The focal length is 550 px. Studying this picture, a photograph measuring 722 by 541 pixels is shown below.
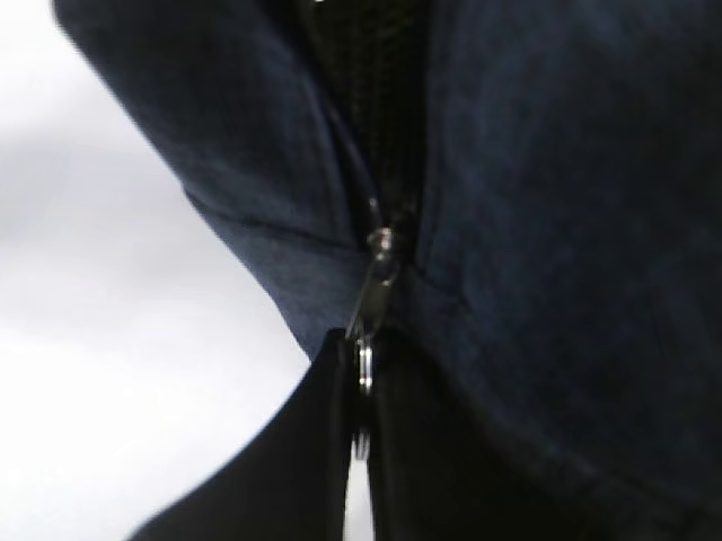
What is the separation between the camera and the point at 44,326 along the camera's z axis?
0.191 m

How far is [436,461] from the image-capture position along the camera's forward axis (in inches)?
2.81

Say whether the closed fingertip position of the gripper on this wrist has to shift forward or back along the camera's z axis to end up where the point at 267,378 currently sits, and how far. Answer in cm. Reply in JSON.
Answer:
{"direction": "forward", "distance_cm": 4.8}

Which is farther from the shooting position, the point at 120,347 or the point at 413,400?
the point at 120,347

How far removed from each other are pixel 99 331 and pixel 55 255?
43mm

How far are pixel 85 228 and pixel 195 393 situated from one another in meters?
0.088

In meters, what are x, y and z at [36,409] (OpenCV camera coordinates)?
(-0.102, 0.050, 0.174)

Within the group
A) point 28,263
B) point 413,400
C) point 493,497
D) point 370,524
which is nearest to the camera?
point 493,497

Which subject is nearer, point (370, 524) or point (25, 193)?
point (370, 524)

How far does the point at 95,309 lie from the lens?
0.631 ft

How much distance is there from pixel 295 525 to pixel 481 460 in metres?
0.027

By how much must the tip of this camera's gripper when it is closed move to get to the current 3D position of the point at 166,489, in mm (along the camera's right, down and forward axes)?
(-54, 41, 34)

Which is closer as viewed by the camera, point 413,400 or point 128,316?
point 413,400

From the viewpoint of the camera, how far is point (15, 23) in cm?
30.3

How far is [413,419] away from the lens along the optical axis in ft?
0.269

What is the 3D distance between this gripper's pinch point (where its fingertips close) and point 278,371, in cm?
5.6

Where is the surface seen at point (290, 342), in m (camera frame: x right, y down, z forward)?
(-0.023, 0.029, 0.175)

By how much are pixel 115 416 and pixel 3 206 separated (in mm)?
113

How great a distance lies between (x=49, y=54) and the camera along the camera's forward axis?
0.925ft

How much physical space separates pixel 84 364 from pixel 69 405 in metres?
0.013

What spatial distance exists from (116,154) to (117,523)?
0.479ft

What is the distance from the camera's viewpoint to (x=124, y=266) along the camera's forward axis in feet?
0.659

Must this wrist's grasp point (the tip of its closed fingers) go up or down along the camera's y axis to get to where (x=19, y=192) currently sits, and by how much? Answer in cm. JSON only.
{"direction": "up", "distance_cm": 4.9}

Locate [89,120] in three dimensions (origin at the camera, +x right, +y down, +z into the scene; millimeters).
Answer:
(-122, -58, 249)

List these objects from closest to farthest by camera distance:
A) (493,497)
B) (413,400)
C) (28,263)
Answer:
(493,497) → (413,400) → (28,263)

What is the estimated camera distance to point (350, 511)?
147mm

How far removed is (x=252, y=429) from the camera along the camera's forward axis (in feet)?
0.528
